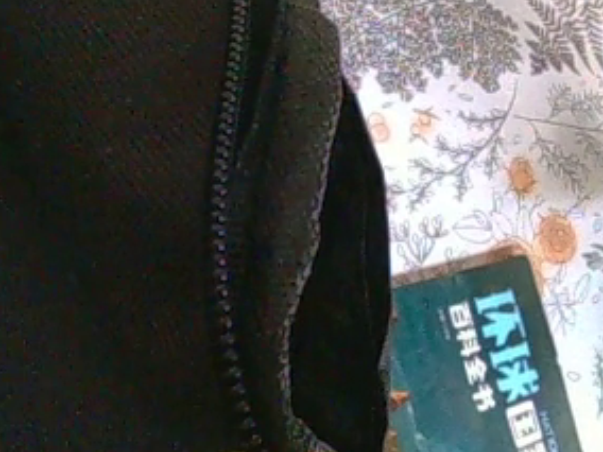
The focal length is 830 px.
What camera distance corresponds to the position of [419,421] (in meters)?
0.37

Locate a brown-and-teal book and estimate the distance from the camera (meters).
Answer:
(506,410), 0.397 meters

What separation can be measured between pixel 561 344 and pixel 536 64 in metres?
0.16

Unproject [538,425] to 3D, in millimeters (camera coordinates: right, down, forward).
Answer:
(113, 96, 405)

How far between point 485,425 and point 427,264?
79 millimetres

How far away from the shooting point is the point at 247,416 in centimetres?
8.5

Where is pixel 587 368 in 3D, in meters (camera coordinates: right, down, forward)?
(0.150, 0.075, 0.443)

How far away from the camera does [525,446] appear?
398 millimetres

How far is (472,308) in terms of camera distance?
0.40 meters

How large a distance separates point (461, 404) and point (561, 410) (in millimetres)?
63

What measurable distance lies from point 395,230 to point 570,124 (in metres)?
0.15

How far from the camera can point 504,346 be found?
405mm

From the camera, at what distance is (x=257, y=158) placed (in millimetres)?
101

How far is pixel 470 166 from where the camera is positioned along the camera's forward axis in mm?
430

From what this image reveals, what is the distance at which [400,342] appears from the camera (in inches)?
14.77
